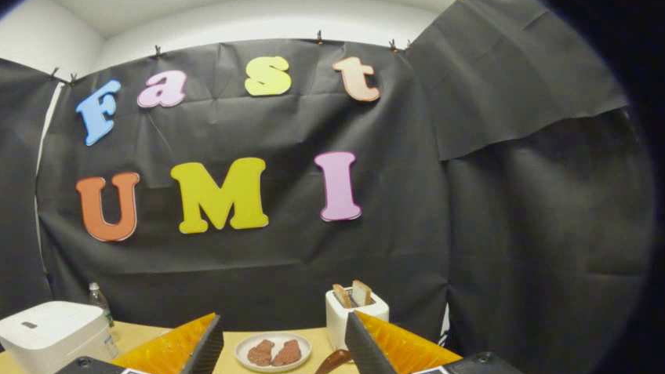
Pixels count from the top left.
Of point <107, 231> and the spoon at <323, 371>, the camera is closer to the spoon at <323, 371>.
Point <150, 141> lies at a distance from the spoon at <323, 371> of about 42.2 inches.
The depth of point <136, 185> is 30.3 inches.
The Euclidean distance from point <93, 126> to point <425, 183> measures 61.1 inches.
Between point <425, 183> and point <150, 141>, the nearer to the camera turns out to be point <150, 141>.
